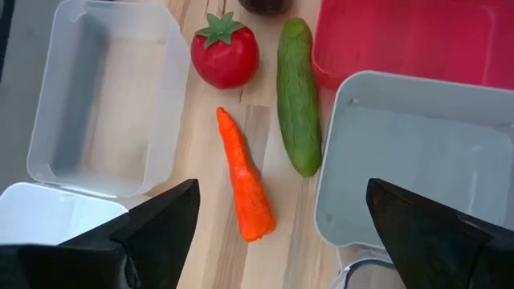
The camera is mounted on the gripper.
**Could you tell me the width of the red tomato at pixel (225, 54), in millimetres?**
64 mm

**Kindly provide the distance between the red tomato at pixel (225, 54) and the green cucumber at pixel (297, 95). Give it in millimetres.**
Just about 77 mm.

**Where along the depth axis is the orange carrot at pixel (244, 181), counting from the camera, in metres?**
Somewhere near 0.261 m.

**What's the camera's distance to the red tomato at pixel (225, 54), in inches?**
I'd estimate 9.4 in.

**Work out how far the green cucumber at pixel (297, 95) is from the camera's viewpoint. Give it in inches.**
About 9.7 in.

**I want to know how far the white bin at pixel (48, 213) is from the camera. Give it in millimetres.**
It's about 266 mm away.

